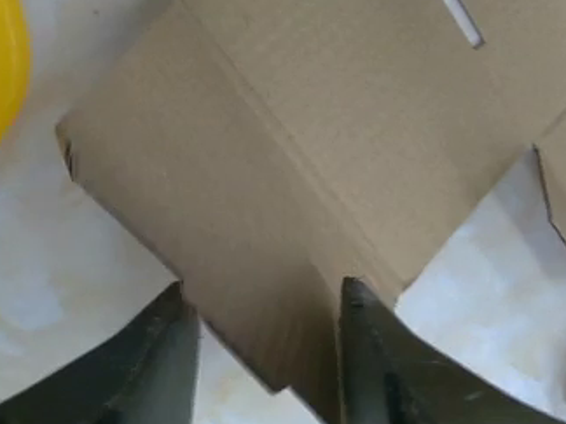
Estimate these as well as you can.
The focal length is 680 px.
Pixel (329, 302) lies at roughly one hundred fifty-nine millimetres from the camera.
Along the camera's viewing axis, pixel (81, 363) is ninety-seven millimetres out.
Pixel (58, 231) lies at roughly one hundred sixty-two millimetres from the camera.
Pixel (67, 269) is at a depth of one hundred sixty-five millimetres.
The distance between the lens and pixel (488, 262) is two hundred eleven millimetres.
